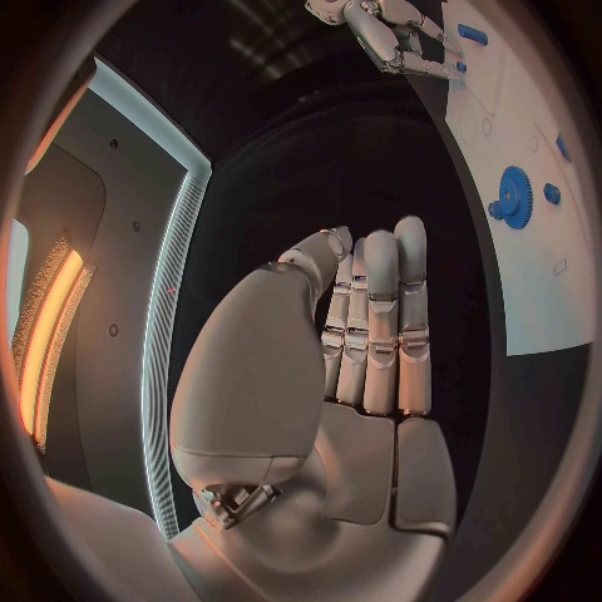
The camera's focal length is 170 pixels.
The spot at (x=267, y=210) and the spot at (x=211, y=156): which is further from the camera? The farther one is the spot at (x=211, y=156).
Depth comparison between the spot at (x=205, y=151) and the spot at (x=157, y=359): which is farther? The farther one is the spot at (x=205, y=151).
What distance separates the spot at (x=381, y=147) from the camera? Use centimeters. Approximately 54.1 cm.
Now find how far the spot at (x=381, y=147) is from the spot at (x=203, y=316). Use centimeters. roughly 113.7 cm
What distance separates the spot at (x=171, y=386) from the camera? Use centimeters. 99.8 cm from the camera.
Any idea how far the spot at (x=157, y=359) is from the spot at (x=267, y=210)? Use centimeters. I'd say 119.2 cm.
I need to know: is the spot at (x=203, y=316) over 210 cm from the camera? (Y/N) N.
